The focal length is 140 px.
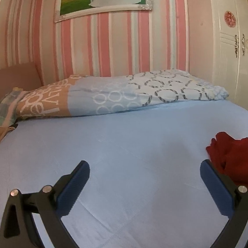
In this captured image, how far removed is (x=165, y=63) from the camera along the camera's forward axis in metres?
1.641

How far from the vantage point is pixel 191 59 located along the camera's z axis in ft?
4.958

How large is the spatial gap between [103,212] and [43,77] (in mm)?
2029

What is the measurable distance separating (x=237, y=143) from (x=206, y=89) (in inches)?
26.44

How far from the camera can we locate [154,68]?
1681 mm

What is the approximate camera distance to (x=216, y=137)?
423 mm

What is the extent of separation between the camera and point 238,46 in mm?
917

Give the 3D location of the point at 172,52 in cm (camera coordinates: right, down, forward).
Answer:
(63.0, -97.1, 156.8)

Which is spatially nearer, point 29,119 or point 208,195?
point 208,195

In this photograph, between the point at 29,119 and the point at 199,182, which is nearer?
the point at 199,182

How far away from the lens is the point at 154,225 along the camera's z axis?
0.840 feet

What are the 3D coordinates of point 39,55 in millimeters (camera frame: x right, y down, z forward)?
(-1293, -977, 1520)

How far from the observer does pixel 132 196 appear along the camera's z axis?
346mm

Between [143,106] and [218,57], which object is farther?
[218,57]

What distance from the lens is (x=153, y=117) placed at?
0.778 meters

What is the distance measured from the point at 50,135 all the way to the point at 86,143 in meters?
0.277

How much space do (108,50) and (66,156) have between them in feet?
4.908
